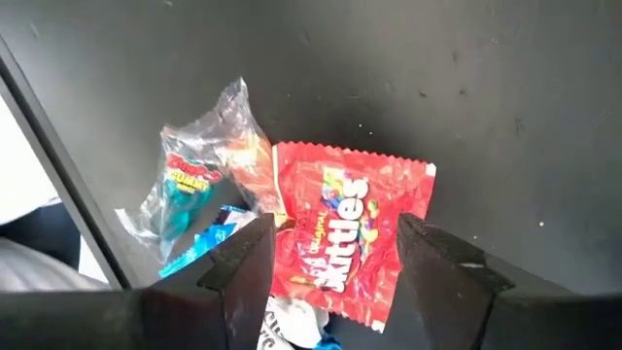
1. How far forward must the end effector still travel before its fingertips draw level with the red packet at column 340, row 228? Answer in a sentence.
For the fingertips to be even with the red packet at column 340, row 228, the arm must advance 2.0 cm.
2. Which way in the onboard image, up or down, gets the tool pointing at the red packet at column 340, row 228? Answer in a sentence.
Going by the hand-eye camera, the hand must shift toward the red packet at column 340, row 228 down.
